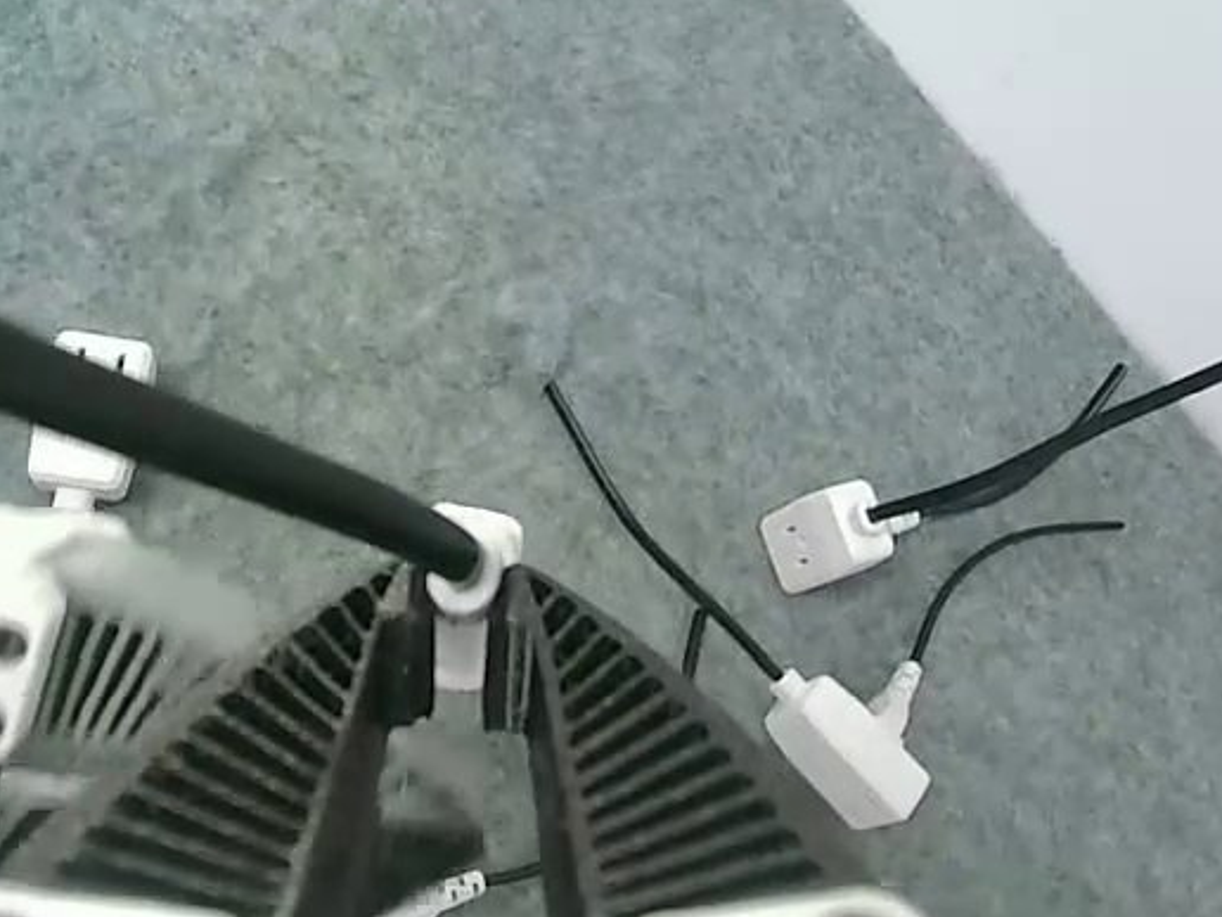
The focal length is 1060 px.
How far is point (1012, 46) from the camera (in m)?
0.47
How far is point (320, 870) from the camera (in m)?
0.08
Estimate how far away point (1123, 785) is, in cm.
40.7
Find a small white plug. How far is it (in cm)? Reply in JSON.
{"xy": [822, 536], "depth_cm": 36.7}
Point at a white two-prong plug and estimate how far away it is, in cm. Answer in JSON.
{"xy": [81, 475], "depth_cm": 32.3}
